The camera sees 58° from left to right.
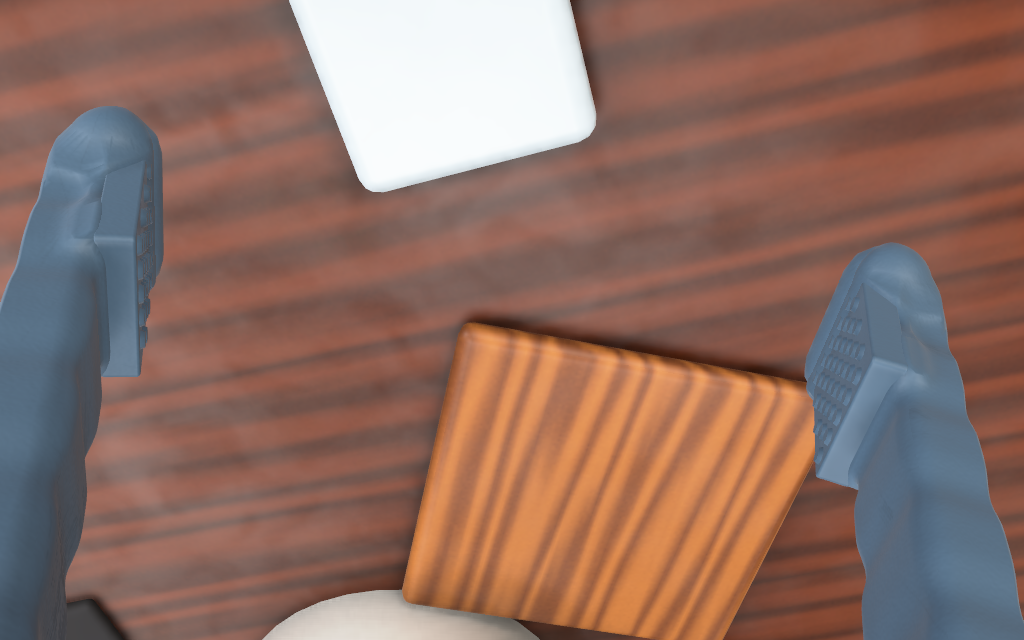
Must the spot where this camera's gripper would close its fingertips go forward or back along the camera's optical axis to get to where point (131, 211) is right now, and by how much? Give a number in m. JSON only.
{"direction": "back", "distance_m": 0.039}

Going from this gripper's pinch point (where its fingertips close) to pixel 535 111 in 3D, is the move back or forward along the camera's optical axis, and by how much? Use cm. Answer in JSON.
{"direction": "forward", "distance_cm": 9.0}

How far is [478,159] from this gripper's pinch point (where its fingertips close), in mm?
105

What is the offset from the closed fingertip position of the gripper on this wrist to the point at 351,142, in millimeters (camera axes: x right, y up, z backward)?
(-46, 39, -96)

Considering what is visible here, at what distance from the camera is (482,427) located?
0.333m

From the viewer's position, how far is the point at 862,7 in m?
0.264

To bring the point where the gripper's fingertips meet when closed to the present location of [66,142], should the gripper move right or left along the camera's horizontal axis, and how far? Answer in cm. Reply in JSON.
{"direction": "left", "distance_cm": 7.1}

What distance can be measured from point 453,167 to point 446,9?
4.6cm

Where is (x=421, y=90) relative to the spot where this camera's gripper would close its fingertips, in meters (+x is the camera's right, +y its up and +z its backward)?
(-0.025, 0.052, -0.087)

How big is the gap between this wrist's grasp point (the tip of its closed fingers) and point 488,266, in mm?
133

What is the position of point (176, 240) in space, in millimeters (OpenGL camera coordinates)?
(-110, 26, -304)

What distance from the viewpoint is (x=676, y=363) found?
0.323m

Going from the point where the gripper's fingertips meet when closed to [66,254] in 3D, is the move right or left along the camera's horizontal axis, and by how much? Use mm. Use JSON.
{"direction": "left", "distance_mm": 61}

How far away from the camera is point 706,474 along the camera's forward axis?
345 millimetres

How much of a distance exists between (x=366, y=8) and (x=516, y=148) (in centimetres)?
5.7

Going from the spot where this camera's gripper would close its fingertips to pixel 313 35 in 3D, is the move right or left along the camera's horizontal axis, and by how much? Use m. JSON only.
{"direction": "left", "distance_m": 0.054}

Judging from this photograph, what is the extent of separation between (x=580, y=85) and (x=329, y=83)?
71mm

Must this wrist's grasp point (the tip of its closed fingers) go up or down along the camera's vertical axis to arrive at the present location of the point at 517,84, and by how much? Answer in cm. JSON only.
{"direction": "up", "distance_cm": 5.4}

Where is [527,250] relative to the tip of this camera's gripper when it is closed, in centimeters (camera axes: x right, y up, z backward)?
(0.6, 1.0, -13.0)

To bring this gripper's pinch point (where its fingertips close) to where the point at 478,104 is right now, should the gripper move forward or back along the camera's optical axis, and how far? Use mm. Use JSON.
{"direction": "forward", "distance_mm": 89}
